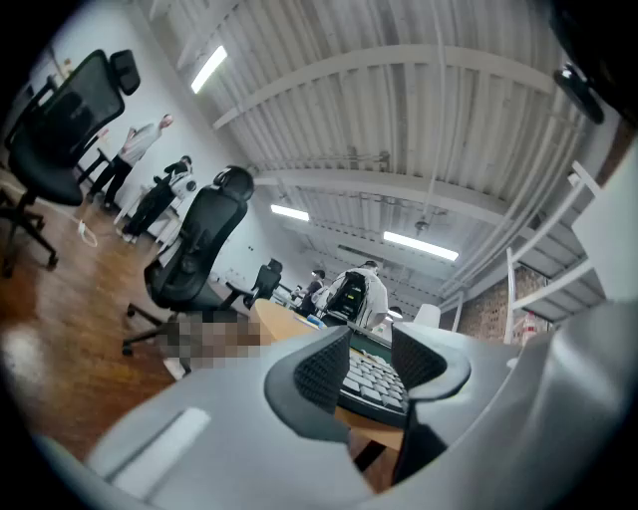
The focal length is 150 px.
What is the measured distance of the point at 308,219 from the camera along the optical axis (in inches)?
126.12

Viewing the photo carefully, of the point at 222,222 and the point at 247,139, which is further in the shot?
the point at 247,139

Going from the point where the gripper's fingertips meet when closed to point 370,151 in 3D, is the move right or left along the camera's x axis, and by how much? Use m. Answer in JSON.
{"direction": "right", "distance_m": 0.703}

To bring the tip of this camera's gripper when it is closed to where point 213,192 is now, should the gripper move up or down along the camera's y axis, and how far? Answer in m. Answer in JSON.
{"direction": "up", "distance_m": 0.405}

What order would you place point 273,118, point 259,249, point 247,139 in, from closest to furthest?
point 273,118, point 247,139, point 259,249

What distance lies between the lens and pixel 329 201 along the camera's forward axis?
10.747ft

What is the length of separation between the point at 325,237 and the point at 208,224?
3.70 meters

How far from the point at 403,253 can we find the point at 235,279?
14.820 ft

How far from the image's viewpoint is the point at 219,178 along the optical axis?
2.210 ft

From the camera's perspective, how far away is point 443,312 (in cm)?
319.9

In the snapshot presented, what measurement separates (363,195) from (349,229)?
1.22m

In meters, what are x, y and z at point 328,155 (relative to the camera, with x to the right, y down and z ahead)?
(0.127, -1.680, 2.274)

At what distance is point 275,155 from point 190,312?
10.952 ft

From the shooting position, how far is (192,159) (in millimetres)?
2399

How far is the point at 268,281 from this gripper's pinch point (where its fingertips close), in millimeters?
2198

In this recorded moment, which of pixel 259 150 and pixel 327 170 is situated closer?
pixel 327 170

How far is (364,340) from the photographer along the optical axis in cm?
63.8

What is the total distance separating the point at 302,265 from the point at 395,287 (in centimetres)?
338.7

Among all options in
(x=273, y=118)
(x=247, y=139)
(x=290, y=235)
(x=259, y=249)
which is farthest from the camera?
(x=290, y=235)

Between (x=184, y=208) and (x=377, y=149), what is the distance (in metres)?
3.90

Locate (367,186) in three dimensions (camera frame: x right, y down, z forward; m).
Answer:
(0.686, -1.013, 2.065)

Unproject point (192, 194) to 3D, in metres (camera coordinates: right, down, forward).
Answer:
(-2.878, -1.359, 2.649)

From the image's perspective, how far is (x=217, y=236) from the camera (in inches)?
24.62

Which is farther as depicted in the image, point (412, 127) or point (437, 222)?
point (437, 222)

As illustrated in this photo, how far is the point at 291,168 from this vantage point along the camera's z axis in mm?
2964

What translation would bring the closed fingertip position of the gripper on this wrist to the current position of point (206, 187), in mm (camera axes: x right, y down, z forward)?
(-692, -458, 622)

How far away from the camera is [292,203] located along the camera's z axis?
3786 mm
